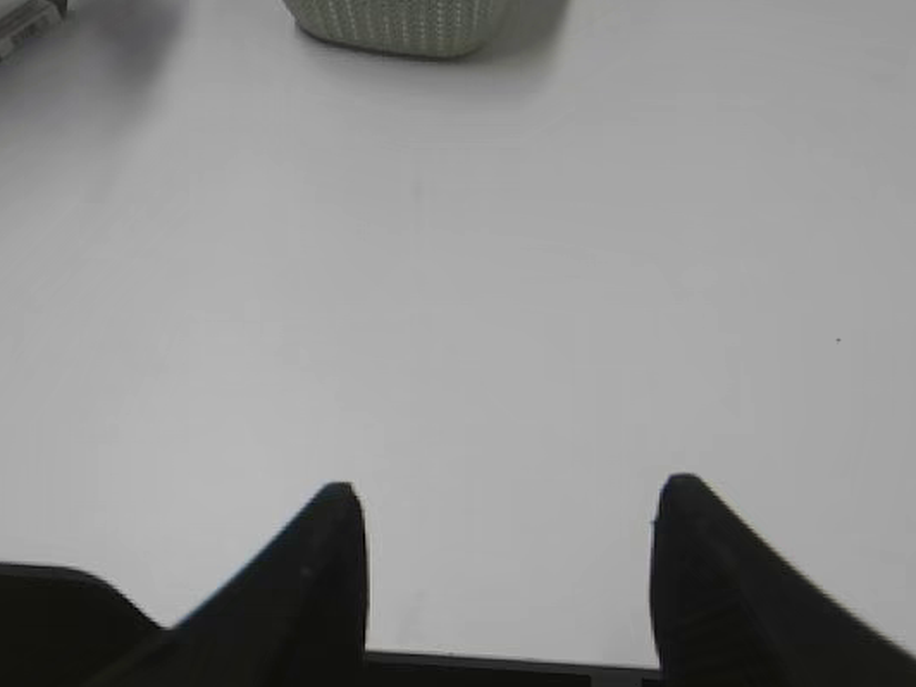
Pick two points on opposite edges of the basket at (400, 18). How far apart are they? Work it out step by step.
Real size: about 11.4 cm
Edges: (298, 20), (500, 20)
Apparent size = 500 - 298 = 202 px
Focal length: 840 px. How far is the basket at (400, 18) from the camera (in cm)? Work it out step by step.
Distance from the camera = focal length * real size / apparent size = 840 * 11.4 / 202 = 47.4 cm
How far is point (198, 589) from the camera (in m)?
0.325
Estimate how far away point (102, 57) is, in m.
0.480
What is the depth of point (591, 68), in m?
0.498
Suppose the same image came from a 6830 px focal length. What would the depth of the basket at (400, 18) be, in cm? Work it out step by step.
Distance from the camera = focal length * real size / apparent size = 6830 * 11.4 / 202 = 385.5 cm
